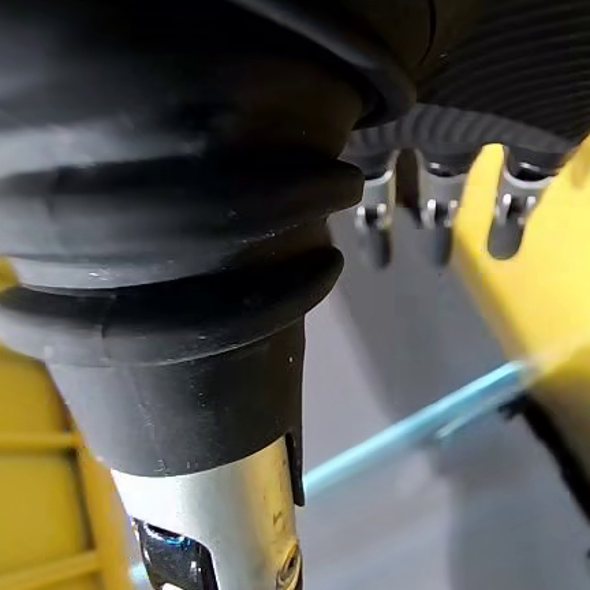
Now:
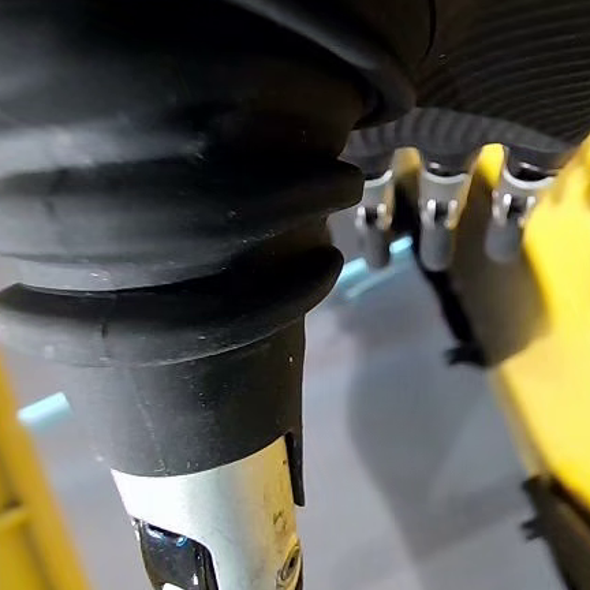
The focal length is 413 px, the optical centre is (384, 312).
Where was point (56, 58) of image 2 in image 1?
on the gripper
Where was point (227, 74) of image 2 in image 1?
on the gripper
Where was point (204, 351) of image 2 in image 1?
on the gripper
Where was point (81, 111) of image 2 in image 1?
on the gripper
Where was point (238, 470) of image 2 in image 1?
on the gripper
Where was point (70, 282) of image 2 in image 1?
on the gripper
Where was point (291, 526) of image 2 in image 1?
on the gripper
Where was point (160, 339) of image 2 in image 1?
on the gripper
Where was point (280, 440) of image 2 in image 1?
on the gripper
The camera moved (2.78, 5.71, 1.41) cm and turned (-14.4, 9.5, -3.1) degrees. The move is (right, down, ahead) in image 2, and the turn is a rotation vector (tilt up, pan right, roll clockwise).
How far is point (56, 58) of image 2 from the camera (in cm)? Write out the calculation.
Match in image 1: it moves with the camera, so can't triangulate
Depth ≈ 3.8 cm
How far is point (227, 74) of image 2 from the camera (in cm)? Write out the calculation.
Match in image 1: it moves with the camera, so can't triangulate
Depth ≈ 4.7 cm
